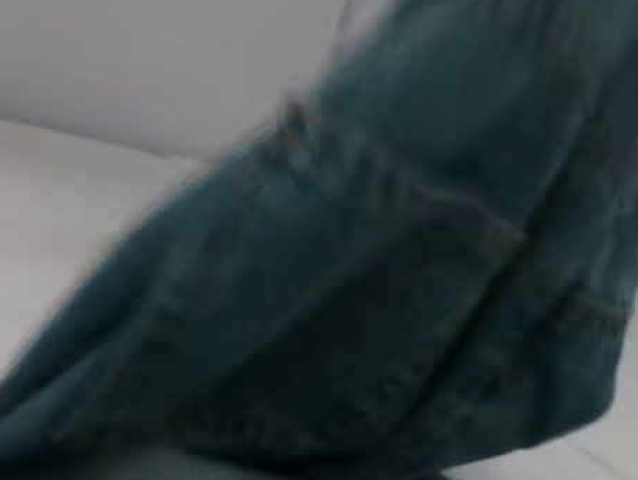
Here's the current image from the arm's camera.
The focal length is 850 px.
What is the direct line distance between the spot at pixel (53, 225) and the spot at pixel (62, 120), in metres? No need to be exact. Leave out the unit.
0.29
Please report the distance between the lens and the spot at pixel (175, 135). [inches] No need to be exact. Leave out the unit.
35
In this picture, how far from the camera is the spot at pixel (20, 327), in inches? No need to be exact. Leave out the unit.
15
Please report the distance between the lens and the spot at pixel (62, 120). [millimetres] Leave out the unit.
811
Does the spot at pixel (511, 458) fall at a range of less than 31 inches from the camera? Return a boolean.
true
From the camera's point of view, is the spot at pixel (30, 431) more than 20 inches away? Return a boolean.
false
